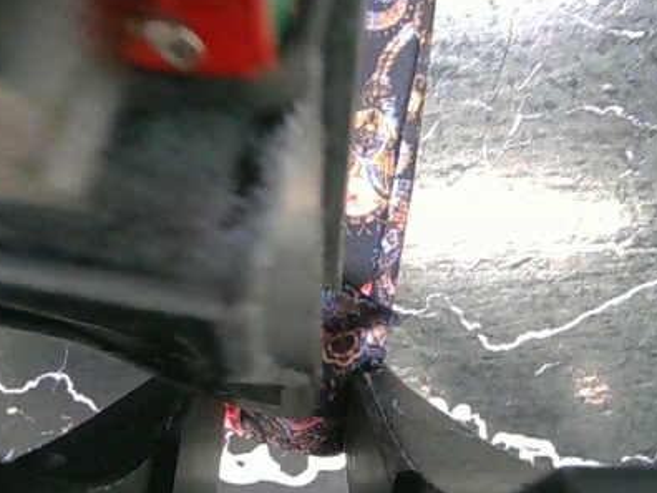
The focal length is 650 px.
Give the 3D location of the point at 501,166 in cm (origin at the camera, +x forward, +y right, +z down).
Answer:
(14.3, 3.8, -1.7)

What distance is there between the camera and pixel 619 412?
0.559 ft

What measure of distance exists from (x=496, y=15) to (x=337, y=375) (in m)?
0.080

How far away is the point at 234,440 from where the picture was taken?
0.163 metres

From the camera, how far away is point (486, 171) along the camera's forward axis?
144 mm

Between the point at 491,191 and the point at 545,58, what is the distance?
2.9 centimetres

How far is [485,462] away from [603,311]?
95 millimetres

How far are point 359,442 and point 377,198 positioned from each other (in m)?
0.048

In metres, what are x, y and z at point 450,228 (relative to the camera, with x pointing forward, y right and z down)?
(0.148, 0.027, -0.004)

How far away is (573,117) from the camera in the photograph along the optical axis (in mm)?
141

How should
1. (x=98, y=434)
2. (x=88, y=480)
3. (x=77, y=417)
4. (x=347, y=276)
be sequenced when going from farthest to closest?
(x=77, y=417) → (x=347, y=276) → (x=98, y=434) → (x=88, y=480)

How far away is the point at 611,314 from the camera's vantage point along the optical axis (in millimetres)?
159

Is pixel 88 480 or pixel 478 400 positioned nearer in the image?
pixel 88 480

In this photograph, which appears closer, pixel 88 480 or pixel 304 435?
pixel 88 480

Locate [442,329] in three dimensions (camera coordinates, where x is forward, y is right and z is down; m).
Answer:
(0.157, 0.027, 0.020)

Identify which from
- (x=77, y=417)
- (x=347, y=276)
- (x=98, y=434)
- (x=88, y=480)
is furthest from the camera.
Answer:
(x=77, y=417)

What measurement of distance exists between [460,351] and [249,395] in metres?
0.079

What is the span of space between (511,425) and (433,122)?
83 mm

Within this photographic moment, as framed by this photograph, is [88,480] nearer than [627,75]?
Yes

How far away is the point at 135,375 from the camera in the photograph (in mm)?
154

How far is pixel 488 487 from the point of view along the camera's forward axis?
2.58 inches

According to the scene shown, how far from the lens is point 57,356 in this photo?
15.0 centimetres

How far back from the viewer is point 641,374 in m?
0.167
